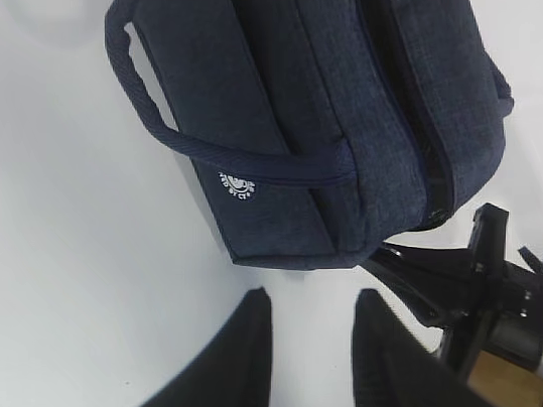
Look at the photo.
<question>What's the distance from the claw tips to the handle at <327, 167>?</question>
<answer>I'd put it at 0.123 m.</answer>
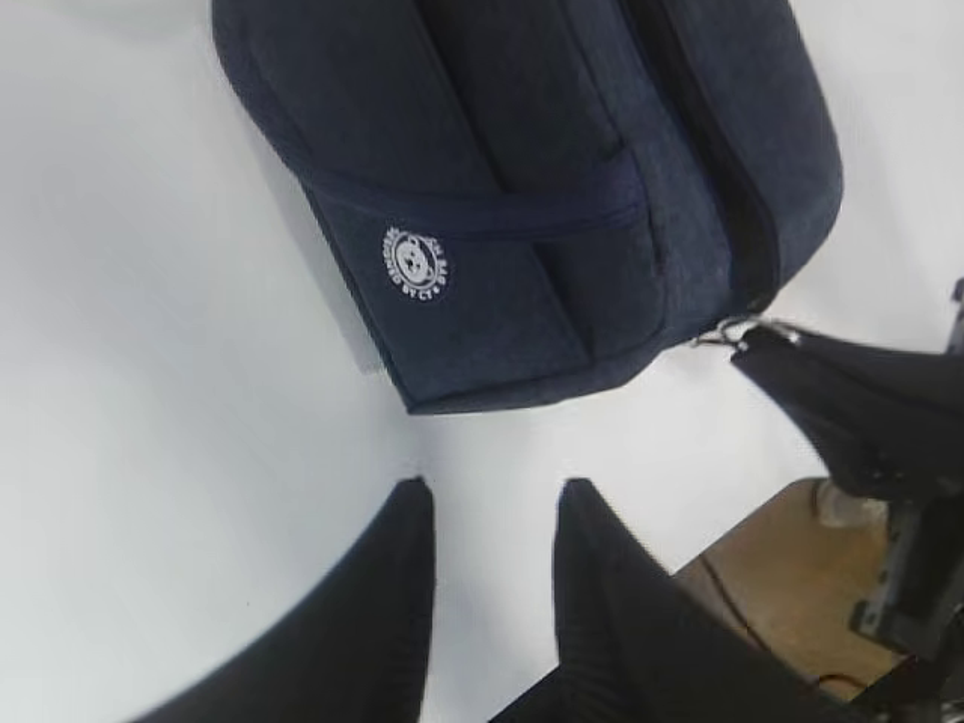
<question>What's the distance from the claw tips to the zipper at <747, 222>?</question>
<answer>I'd put it at 0.178 m.</answer>
